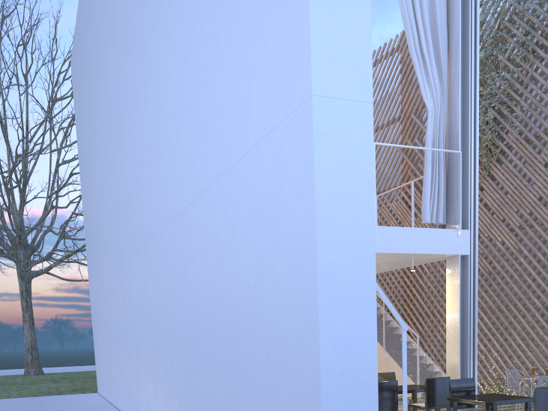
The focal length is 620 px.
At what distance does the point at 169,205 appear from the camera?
368 cm

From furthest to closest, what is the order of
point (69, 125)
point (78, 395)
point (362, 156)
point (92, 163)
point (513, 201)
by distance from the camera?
point (69, 125) → point (78, 395) → point (92, 163) → point (513, 201) → point (362, 156)

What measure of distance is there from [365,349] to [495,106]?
5416 millimetres

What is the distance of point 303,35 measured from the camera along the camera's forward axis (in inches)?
77.4

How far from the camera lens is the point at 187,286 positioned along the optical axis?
330cm

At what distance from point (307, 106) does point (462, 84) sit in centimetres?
295

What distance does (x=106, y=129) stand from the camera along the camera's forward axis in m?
6.16

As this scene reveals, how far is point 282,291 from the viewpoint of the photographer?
6.71ft

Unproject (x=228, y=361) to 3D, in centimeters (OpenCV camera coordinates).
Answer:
(-20, 64, 261)

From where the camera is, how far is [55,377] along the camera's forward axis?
1269 centimetres

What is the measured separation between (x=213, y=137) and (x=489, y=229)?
4.36 metres

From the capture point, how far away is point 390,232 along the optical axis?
13.5 ft

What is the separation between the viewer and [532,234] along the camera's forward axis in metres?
5.93

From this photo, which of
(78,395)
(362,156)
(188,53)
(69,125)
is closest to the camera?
(362,156)

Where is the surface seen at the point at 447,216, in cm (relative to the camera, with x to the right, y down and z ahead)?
(120, 7, 444)

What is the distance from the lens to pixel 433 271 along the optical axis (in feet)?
23.3

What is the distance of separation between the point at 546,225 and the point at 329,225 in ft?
15.1

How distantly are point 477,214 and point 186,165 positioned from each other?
2.12m

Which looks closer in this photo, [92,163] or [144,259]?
[144,259]

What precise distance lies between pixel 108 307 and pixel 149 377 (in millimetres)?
2462

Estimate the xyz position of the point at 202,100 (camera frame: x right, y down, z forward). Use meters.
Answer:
(-0.31, -0.42, 3.00)

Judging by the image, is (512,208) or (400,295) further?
(400,295)

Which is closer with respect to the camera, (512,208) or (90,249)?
(512,208)
